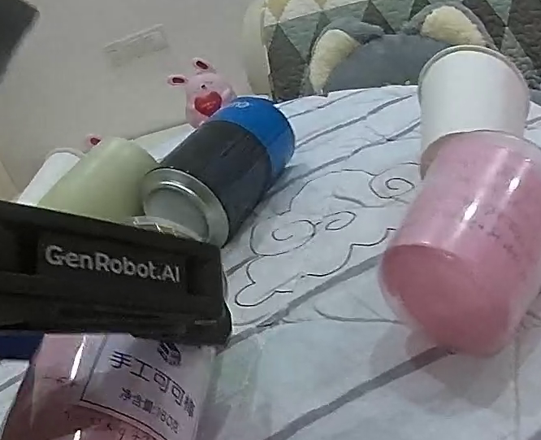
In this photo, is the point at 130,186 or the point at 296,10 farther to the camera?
the point at 296,10

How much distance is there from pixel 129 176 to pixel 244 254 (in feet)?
0.321

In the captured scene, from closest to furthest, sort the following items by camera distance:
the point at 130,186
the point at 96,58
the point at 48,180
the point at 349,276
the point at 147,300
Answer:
the point at 147,300, the point at 349,276, the point at 130,186, the point at 48,180, the point at 96,58

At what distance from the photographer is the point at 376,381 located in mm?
174

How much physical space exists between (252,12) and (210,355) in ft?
3.677

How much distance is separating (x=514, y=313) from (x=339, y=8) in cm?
100.7

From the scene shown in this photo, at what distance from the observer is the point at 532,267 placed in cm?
15.2

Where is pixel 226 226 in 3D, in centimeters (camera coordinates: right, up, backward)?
(-2.6, -0.4, -29.3)

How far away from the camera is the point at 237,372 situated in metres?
0.204

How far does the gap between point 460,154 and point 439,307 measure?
0.059 metres

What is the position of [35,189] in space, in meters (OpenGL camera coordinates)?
(-0.191, 0.031, -0.383)

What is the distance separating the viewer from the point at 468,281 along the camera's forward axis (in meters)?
0.150

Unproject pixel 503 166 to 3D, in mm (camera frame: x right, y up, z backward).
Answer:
(84, 23, -169)

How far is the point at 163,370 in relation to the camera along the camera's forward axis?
0.149m

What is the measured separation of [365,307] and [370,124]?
0.220 m

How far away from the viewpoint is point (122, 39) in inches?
57.16

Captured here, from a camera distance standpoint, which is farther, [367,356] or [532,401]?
[367,356]

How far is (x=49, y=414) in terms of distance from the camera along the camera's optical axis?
12.8 centimetres

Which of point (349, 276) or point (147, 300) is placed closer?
point (147, 300)

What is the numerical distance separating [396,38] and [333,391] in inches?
33.34

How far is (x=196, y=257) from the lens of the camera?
0.122 m

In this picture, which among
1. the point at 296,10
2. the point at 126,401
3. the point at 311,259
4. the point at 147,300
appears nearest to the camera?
the point at 147,300

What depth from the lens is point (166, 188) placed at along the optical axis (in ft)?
0.949
